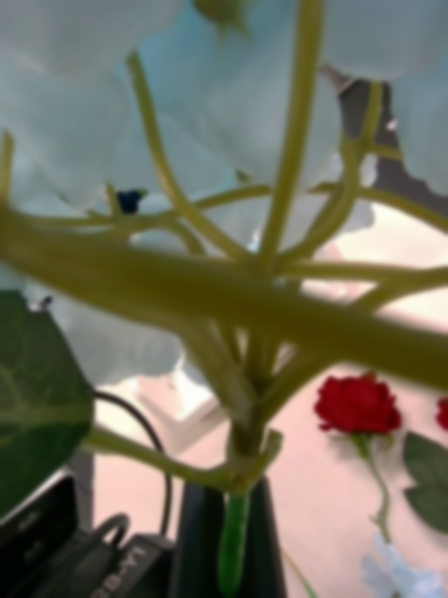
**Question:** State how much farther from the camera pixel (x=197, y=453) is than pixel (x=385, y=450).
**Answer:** 15.7 cm, approximately.

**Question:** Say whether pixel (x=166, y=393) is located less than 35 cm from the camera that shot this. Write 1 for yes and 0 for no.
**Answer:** 0

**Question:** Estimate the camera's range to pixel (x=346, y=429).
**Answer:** The camera is 40.4 cm from pixel (x=346, y=429).

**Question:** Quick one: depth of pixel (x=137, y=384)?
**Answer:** 55.9 cm from the camera.

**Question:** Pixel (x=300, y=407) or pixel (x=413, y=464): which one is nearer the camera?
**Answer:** Pixel (x=413, y=464).

